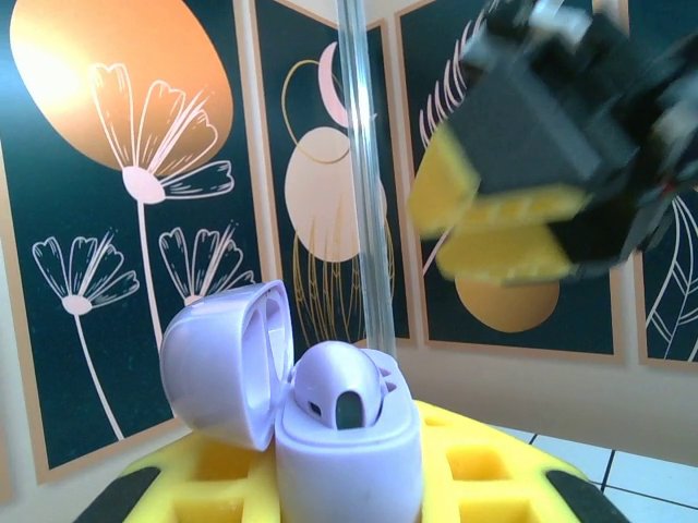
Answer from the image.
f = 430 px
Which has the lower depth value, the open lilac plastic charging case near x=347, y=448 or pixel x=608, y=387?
The open lilac plastic charging case near x=347, y=448.
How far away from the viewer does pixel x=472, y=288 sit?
It's roughly 76.6 centimetres from the lens.
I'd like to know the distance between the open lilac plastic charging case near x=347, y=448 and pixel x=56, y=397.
I get 51.3 centimetres.
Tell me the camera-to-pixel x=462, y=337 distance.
78.8 centimetres from the camera.
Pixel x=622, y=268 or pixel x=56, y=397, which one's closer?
Looks like pixel x=56, y=397.
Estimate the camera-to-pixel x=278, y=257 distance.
It's roughly 70.0 centimetres from the lens.
